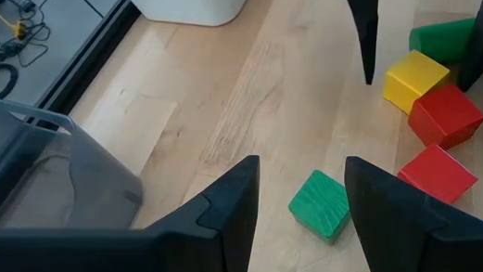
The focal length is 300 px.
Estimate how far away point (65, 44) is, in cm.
184.7
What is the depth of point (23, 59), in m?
1.854
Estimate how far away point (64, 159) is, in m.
0.266
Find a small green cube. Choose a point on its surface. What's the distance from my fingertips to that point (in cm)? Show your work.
Where the fingertips would meet: pixel (302, 174), depth ≈ 11.0 cm
Small green cube: pixel (319, 205), depth ≈ 17.2 cm
Forward = object depth − fingertip depth = 17.2 − 11.0 = 6.2 cm
Right of the fingertips ≈ 1.5 cm
Down from the fingertips ≈ 2.9 cm
Distance = √(forward² + right² + down²) = √(6.2² + 1.5² + 2.9²) = 7.0 cm
